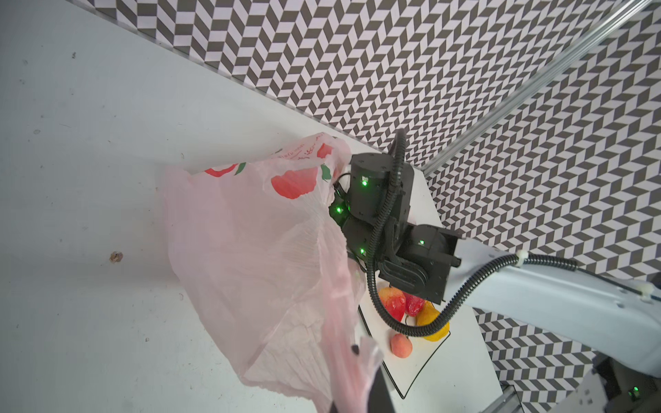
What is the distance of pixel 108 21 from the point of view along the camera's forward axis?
1.187 feet

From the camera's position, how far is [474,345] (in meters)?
0.647

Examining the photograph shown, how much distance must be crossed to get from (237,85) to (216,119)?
0.369 feet

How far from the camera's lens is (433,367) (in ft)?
1.670

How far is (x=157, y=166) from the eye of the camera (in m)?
0.321

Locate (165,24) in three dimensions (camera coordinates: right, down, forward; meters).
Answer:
(-0.326, -0.325, 0.404)

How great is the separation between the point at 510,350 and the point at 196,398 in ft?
2.632

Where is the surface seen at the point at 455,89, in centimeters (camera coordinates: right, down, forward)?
(31.8, -38.3, 70.7)

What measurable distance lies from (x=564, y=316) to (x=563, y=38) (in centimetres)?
82.4

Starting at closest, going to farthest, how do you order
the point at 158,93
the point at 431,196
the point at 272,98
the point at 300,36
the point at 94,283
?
the point at 94,283 < the point at 158,93 < the point at 300,36 < the point at 272,98 < the point at 431,196

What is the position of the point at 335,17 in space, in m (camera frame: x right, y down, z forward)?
(-0.031, -0.390, 0.466)

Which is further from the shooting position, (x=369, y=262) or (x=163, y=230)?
(x=163, y=230)

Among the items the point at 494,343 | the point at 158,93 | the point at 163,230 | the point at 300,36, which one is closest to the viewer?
the point at 163,230

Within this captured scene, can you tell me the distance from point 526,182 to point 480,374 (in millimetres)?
550

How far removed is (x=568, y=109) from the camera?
677 mm

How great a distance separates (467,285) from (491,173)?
2.370 ft

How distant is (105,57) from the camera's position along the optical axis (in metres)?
0.339

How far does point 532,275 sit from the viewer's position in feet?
0.709

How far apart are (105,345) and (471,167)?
3.220 feet

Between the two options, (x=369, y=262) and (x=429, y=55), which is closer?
(x=369, y=262)

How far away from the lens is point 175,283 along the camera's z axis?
0.281m

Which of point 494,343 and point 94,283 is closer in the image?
point 94,283

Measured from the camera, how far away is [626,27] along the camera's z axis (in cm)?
60.8
